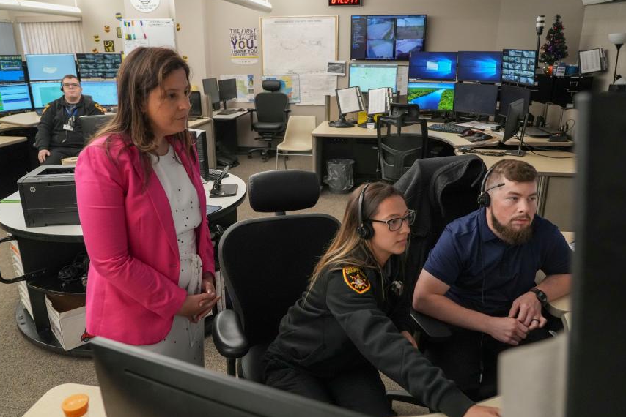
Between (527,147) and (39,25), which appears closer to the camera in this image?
(527,147)

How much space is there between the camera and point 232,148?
7.52 metres

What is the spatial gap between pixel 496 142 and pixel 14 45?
831 cm

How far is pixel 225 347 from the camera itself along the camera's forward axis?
148cm

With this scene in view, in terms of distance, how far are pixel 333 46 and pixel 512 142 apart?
3587mm

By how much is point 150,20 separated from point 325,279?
21.9 ft

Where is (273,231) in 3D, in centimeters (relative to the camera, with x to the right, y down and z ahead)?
(-15, 9, 177)

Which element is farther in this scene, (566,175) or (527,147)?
(527,147)

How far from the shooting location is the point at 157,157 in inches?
55.4

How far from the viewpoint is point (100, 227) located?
1.30 metres

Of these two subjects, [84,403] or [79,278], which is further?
[79,278]

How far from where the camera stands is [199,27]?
700cm

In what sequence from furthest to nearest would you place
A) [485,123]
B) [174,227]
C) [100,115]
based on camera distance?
[485,123] → [100,115] → [174,227]

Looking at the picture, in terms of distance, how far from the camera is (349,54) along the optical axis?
7.01 meters

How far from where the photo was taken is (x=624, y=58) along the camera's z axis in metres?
4.31

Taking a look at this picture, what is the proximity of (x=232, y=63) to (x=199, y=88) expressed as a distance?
74 centimetres

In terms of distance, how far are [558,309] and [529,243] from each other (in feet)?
0.86

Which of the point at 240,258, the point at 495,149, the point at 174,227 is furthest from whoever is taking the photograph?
the point at 495,149

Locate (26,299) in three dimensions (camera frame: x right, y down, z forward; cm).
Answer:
(-171, 54, 280)

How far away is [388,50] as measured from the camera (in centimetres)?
678

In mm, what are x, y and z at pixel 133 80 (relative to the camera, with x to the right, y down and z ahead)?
(-496, -354, 1314)

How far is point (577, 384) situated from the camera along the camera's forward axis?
0.32 m

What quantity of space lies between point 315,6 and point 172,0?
2.05 meters
